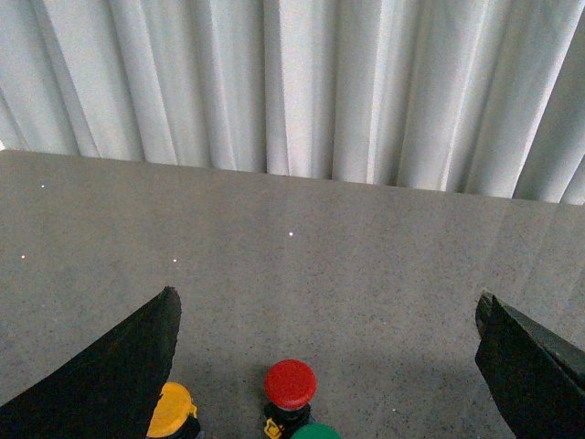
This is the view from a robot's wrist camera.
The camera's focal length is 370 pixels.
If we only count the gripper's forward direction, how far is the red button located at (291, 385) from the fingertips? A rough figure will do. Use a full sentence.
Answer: Measured along the approach axis, the fingertips are short of the red button located at (291, 385) by 9 centimetres.
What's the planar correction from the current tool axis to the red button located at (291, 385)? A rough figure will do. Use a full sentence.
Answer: The horizontal and vertical correction to target the red button located at (291, 385) is 1 centimetre left and 16 centimetres down.
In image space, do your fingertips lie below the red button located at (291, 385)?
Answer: No.
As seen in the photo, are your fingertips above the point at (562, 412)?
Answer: Yes.
